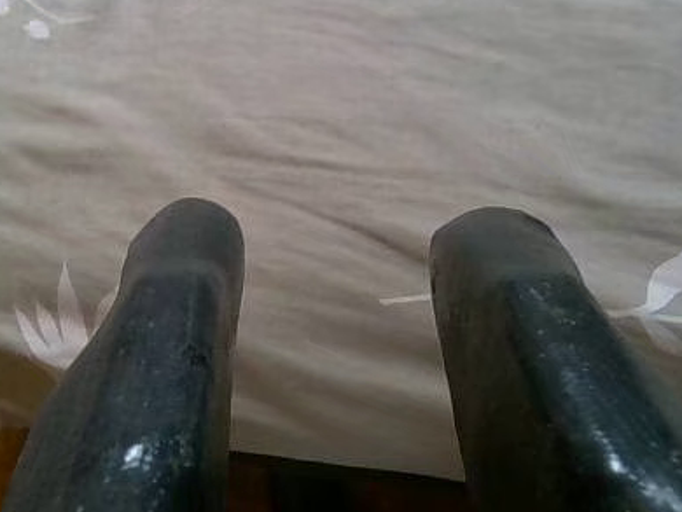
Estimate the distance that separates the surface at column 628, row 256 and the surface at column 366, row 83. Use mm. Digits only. 126
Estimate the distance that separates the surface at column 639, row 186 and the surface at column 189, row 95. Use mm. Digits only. 187
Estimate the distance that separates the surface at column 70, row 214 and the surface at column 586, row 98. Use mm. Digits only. 218
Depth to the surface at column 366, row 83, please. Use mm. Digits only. 297
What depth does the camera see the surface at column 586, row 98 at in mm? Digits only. 304
